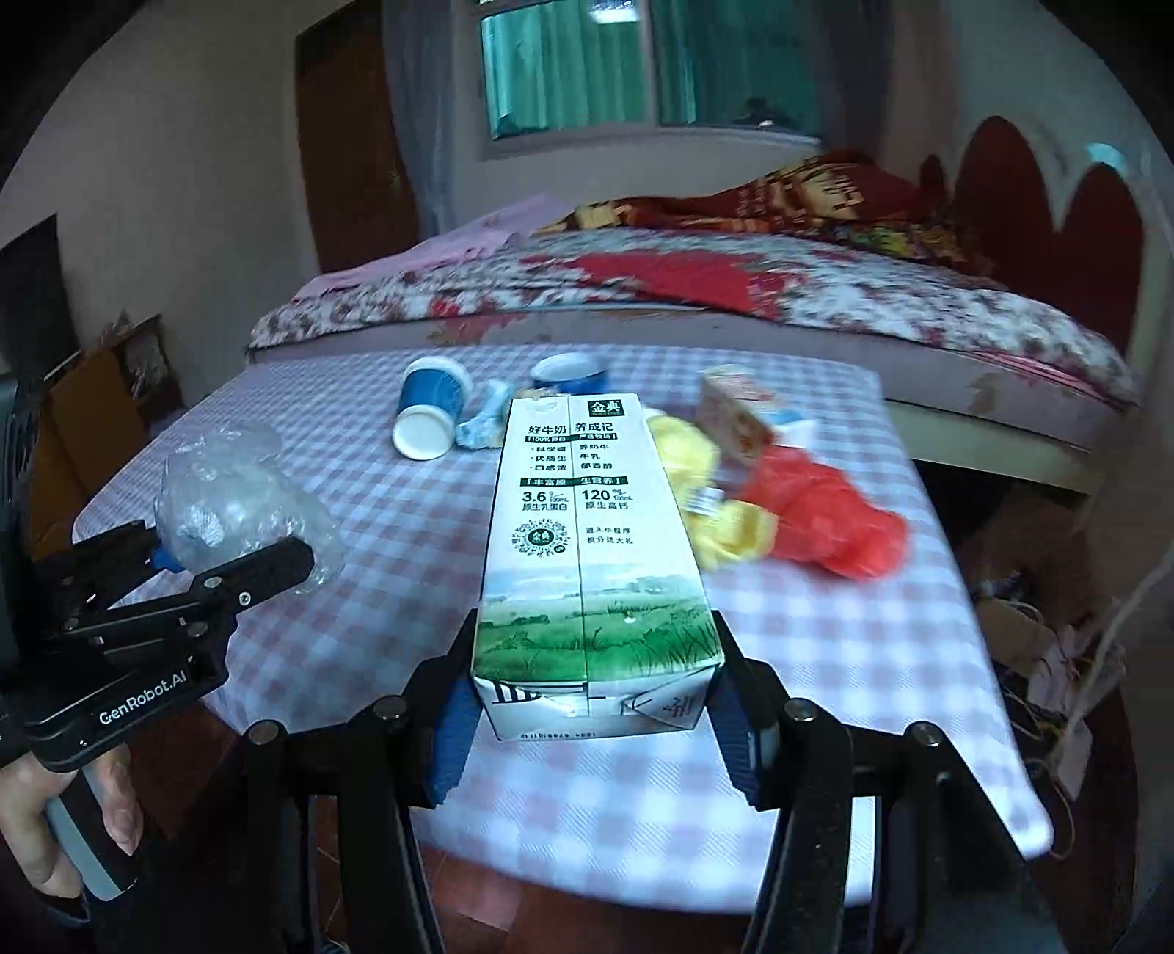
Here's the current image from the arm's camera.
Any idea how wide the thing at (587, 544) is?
approx. 5.3 cm
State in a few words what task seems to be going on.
Picking up items from a table
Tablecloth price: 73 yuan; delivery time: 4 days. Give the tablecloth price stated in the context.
73 yuan
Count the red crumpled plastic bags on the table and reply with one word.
One
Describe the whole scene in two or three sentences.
A gripper holds a white and green carton above a table with a checked cloth, where a paper cup, crumpled plastic and other small items are scattered. Another gripper, held by a hand on the left, is near some clear plastic. Behind the table are a bed with floral bedding and a window with green curtains.
